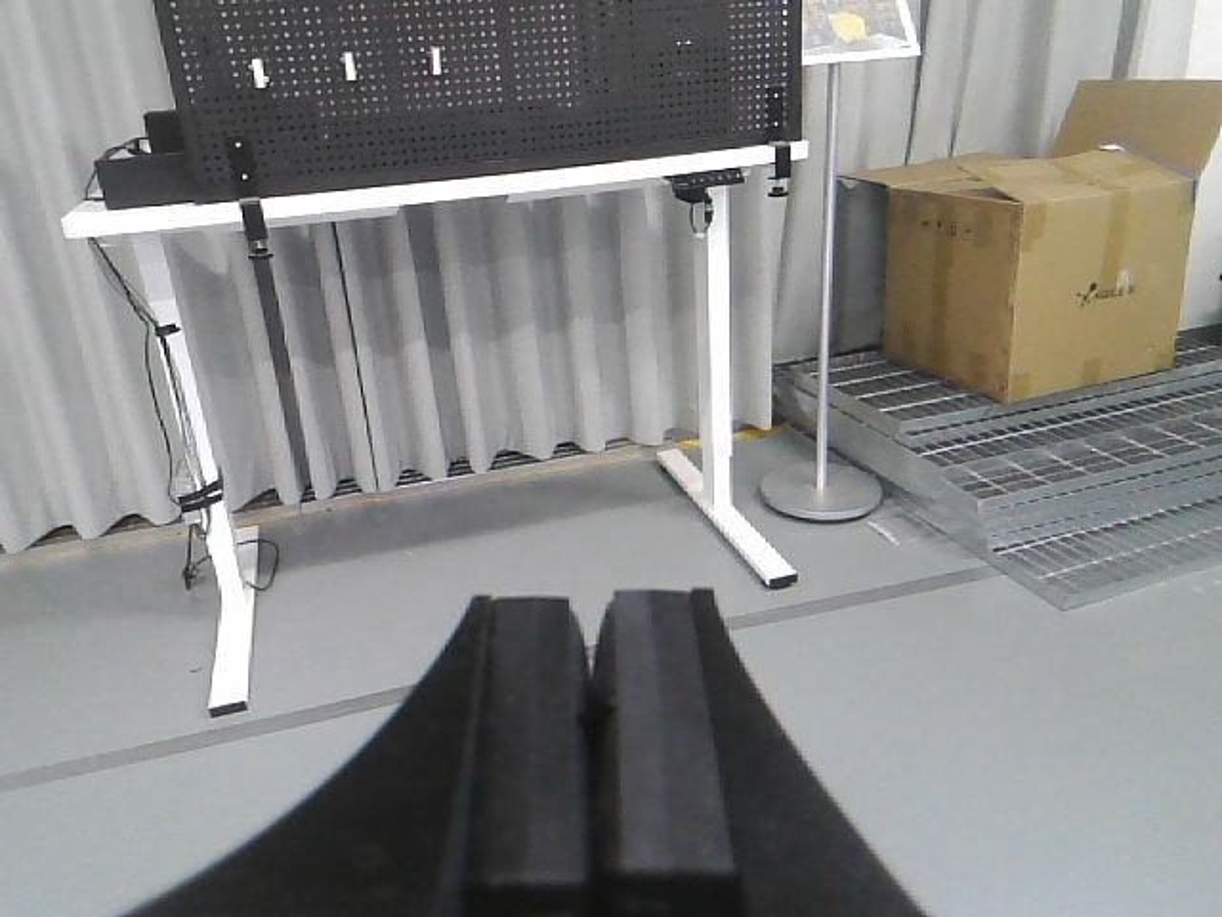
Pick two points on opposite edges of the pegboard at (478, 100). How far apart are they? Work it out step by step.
Actual size: about 97.8 cm
Opposite edges: (176, 100), (799, 100)
Size in pixels = 799 - 176 = 623 px
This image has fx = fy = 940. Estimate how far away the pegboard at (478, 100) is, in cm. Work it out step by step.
Distance from the camera = focal length * actual size / size in pixels = 940 * 97.8 / 623 = 147.6 cm
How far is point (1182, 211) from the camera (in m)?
2.099
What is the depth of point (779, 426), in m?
2.598
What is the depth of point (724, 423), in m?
2.047
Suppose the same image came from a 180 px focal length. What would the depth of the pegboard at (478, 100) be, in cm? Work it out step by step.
Distance from the camera = focal length * actual size / size in pixels = 180 * 97.8 / 623 = 28.3 cm
